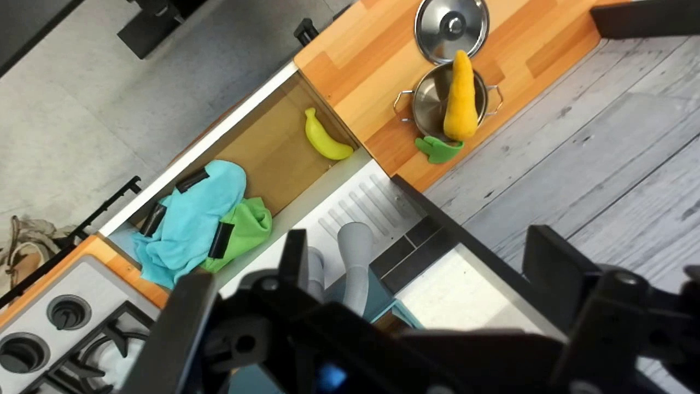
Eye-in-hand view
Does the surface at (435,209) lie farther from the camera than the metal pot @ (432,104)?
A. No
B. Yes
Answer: A.
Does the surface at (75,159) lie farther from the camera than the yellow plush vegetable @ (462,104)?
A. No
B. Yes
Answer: B.
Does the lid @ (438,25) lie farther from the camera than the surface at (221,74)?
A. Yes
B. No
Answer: B.
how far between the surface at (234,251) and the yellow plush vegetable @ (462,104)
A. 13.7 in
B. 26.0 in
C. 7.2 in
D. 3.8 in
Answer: A.
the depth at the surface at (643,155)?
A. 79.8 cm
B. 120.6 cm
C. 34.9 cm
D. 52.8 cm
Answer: C.
